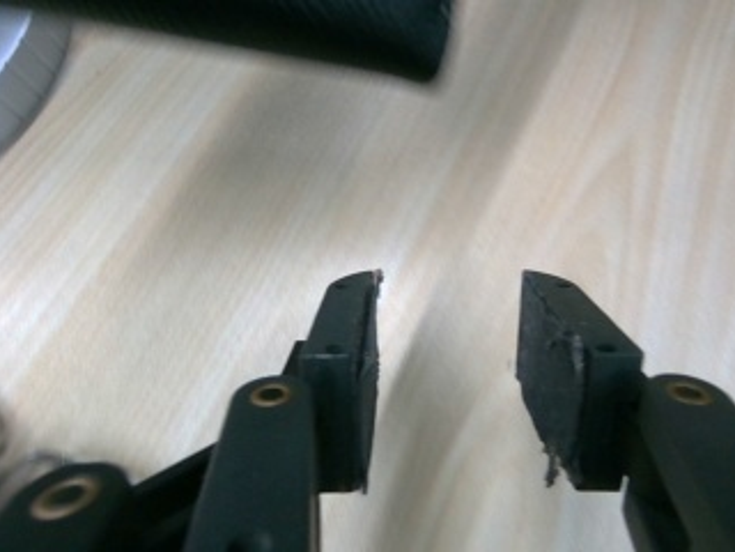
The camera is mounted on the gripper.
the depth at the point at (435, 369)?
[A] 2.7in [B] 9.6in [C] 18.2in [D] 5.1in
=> D
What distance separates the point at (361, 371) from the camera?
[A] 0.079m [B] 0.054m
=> A
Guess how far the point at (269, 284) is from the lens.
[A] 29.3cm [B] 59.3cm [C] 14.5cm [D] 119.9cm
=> C
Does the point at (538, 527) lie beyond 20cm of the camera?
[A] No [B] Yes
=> A
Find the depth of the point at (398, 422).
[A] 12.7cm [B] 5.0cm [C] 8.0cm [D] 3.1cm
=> A
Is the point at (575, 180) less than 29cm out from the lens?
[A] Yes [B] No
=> A
